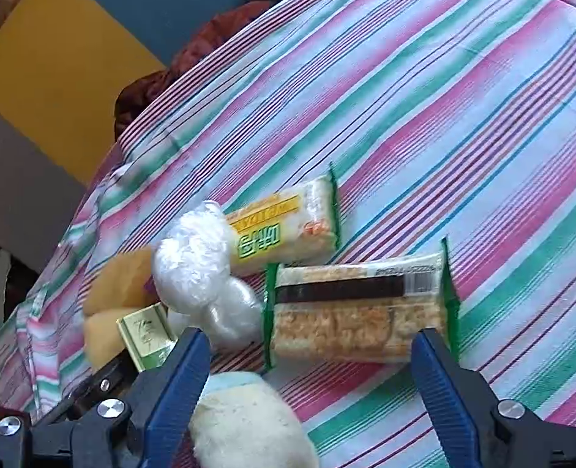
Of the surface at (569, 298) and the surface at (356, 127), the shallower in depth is the surface at (569, 298).
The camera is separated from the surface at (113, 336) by nine inches.
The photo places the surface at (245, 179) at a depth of twelve inches.
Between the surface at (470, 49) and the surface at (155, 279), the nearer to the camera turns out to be the surface at (155, 279).
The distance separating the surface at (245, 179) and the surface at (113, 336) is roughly six inches.
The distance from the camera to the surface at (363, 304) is seven inches.
